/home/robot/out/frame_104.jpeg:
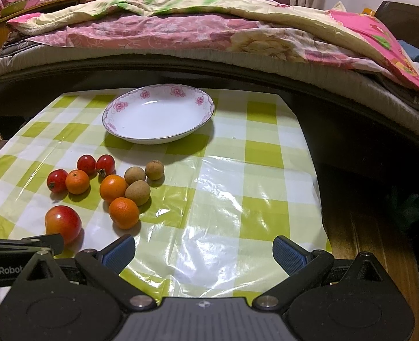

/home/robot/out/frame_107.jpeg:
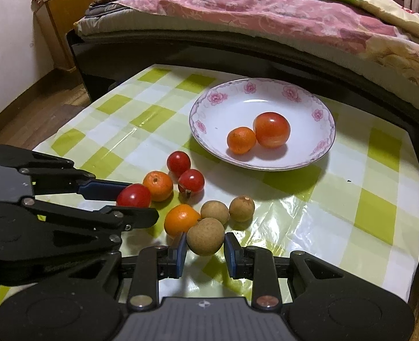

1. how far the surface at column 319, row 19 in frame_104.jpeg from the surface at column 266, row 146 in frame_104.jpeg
Approximately 326 mm
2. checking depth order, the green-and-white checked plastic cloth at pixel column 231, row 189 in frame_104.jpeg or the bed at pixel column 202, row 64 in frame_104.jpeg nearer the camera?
The green-and-white checked plastic cloth
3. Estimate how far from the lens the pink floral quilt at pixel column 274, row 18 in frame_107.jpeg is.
Approximately 241 mm
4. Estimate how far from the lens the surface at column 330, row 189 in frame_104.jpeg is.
Approximately 616 mm
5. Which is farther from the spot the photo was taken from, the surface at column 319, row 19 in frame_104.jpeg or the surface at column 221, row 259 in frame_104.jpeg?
The surface at column 319, row 19 in frame_104.jpeg
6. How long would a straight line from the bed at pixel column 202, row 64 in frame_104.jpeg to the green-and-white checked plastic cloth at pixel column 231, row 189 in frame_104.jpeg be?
Approximately 275 mm
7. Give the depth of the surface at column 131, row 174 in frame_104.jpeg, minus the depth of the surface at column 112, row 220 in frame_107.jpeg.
119 mm
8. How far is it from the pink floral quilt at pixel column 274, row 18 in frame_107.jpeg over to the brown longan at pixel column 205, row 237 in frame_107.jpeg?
Approximately 298 mm
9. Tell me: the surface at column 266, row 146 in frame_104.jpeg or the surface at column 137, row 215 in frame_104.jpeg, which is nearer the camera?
The surface at column 137, row 215 in frame_104.jpeg
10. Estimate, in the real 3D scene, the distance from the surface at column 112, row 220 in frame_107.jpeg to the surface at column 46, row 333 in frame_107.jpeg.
Approximately 98 mm
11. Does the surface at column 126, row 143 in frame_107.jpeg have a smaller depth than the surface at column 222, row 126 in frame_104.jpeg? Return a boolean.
True
